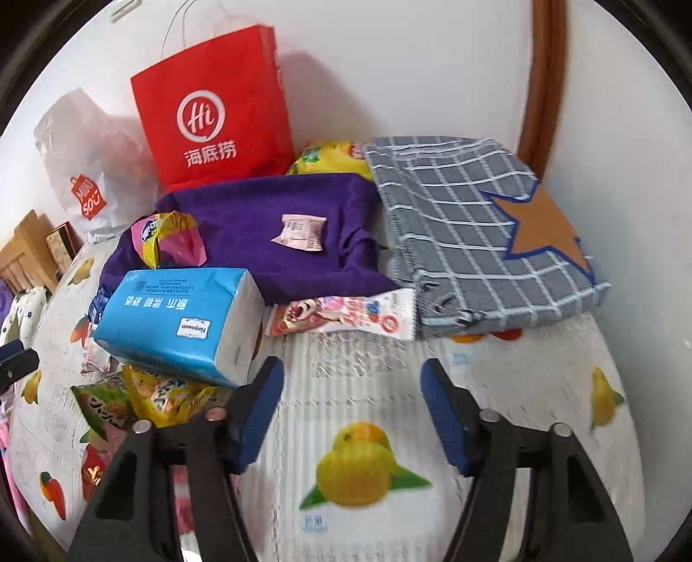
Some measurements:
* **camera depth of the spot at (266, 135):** 31.1 centimetres
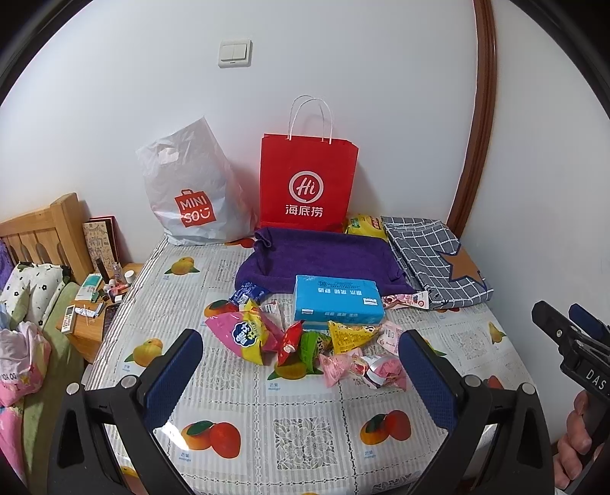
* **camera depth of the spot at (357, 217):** 68.4 centimetres
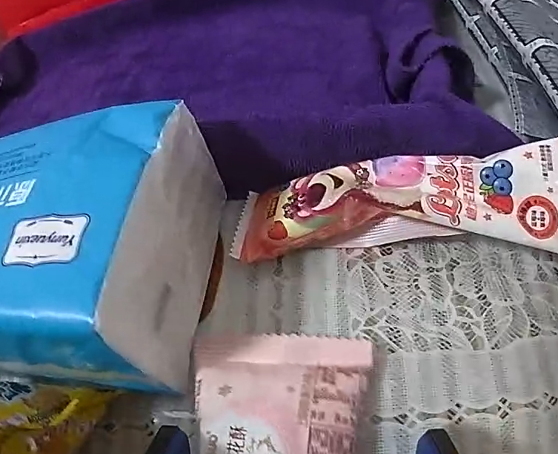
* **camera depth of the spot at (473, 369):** 12.4 centimetres
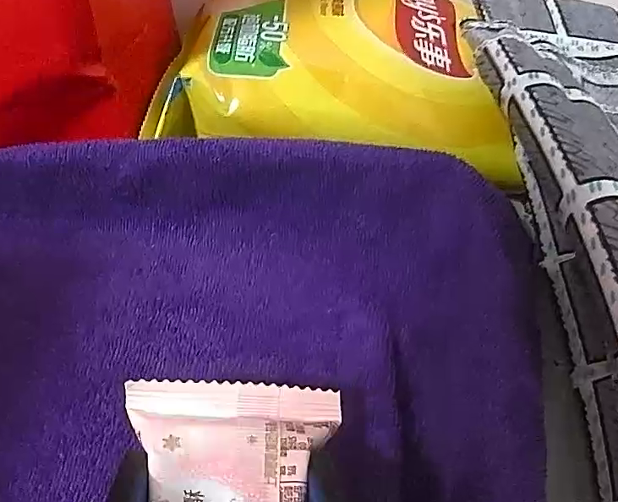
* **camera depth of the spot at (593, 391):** 13.8 centimetres
